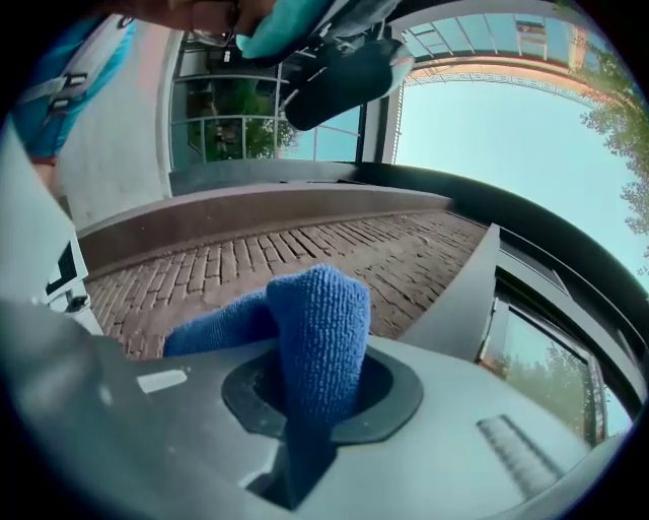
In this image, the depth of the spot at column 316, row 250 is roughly 71.8 cm.
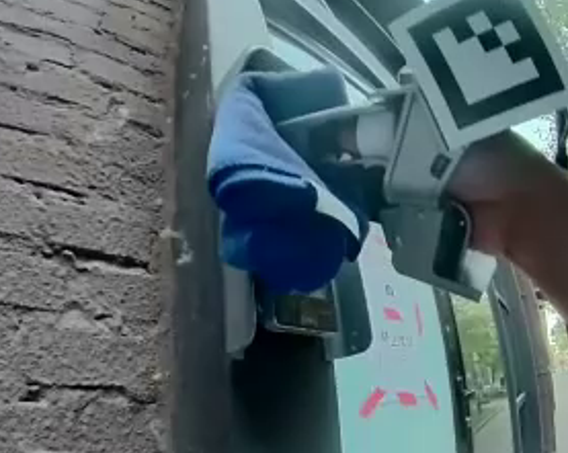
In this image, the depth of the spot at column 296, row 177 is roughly 16.2 cm.
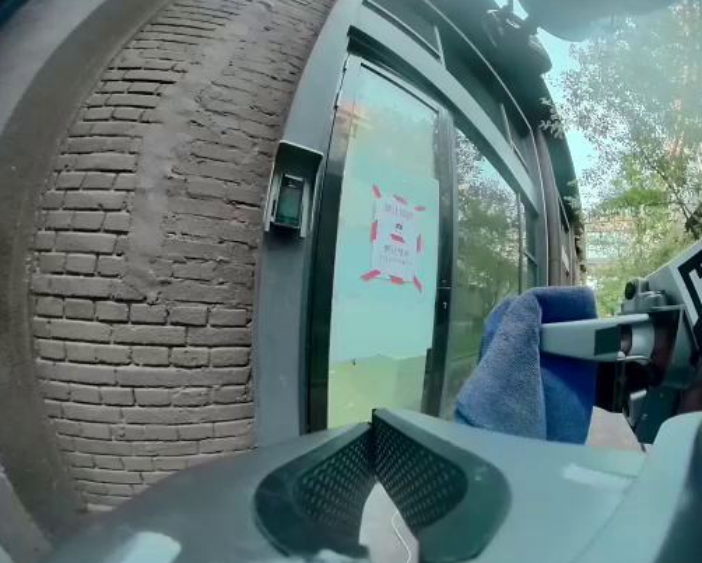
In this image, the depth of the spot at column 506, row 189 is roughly 190.4 cm.
